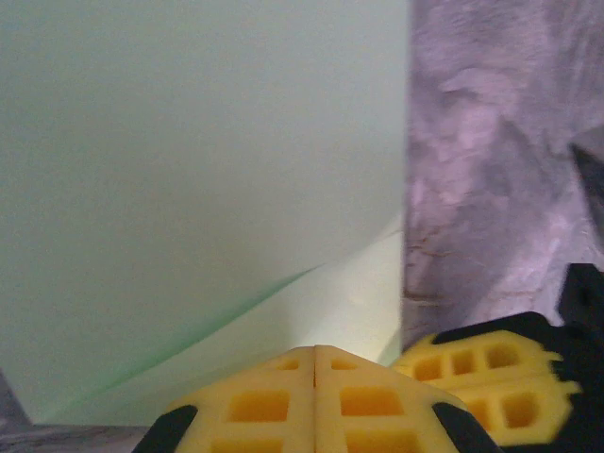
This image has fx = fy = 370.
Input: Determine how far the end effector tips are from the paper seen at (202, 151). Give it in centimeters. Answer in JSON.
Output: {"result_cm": 5.8}
